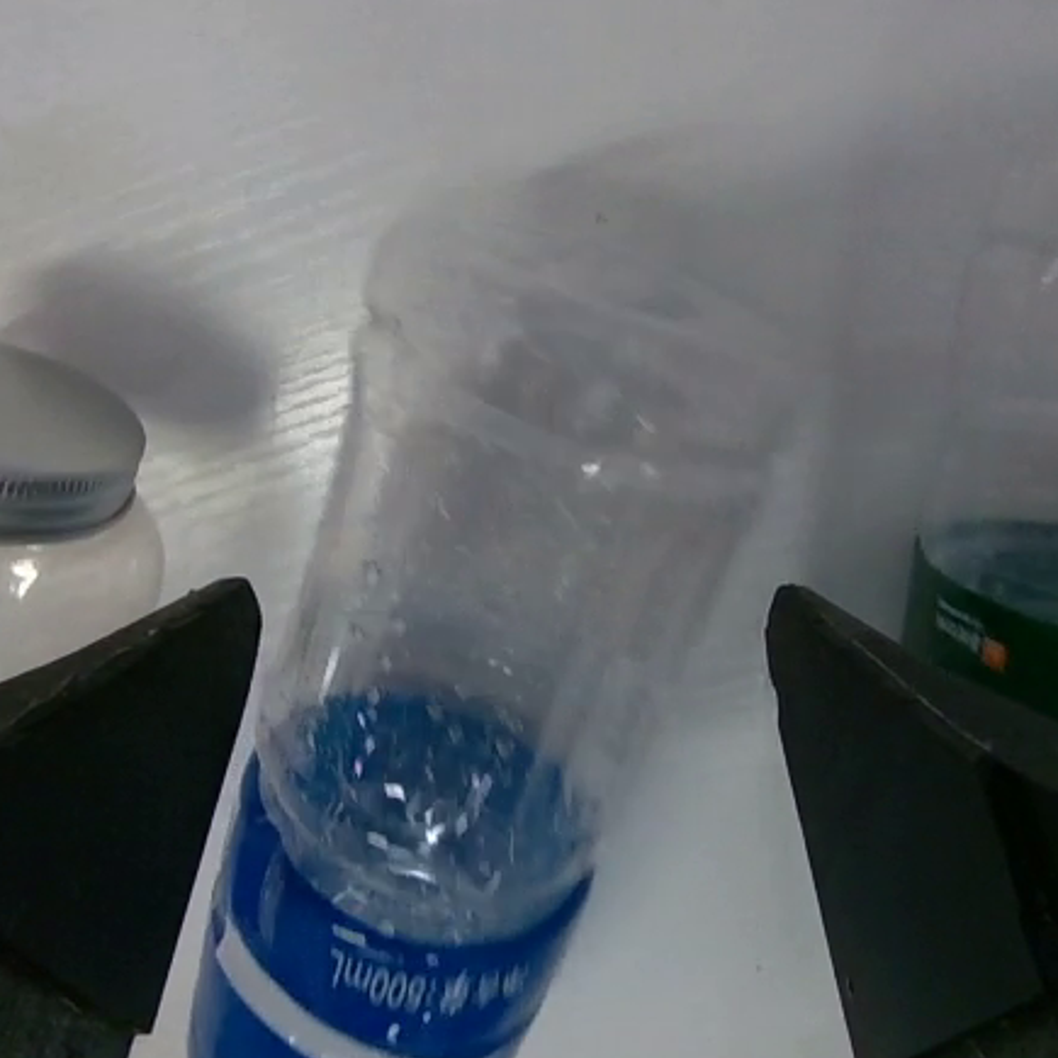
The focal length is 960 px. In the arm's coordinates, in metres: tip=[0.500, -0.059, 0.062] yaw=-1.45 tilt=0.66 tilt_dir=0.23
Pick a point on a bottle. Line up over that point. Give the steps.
Bottle: at (567, 412)
Spot straight below the gripper: (533, 538)
Offset right in the picture ≈ 0.006 m
Offset up in the picture ≈ 0.024 m
Picture right, in the arm's axes = (cos(yaw), sin(yaw)) = (cos(-1.45), sin(-1.45)) = (0.121, -0.993)
Picture up, in the arm's axes = (-sin(yaw), cos(yaw)) = (0.993, 0.121)
Move = offset right × picture right + offset up × picture up = 0.006 × (0.121, -0.993) + 0.024 × (0.993, 0.121) = (0.025, -0.003) m
New position = tip + move = (0.500, -0.059) + (0.025, -0.003) = (0.525, -0.062) m
Distance to move = √(0.025² + (-0.003)²) = 0.025 m
Lined up before moving (within 0.02 m)? 0.025 ≥ 0.02, so no
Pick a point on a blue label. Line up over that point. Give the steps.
Blue label: at (310, 991)
Spot straight below the gripper: (533, 538)
Offset right in the picture ≈ -0.028 m
Offset up in the picture ≈ -0.055 m
Picture right, in the arm's axes = (cos(yaw), sin(yaw)) = (cos(-1.45), sin(-1.45)) = (0.121, -0.993)
Picture up, in the arm's axes = (-sin(yaw), cos(yaw)) = (0.993, 0.121)
Move = offset right × picture right + offset up × picture up = -0.028 × (0.121, -0.993) + (-0.055) × (0.993, 0.121) = (-0.058, 0.021) m
New position = tip + move = (0.500, -0.059) + (-0.058, 0.021) = (0.442, -0.038) m
Distance to move = √((-0.058)² + 0.021²) = 0.062 m
Lined up before moving (within 0.02 m)? 0.062 ≥ 0.02, so no
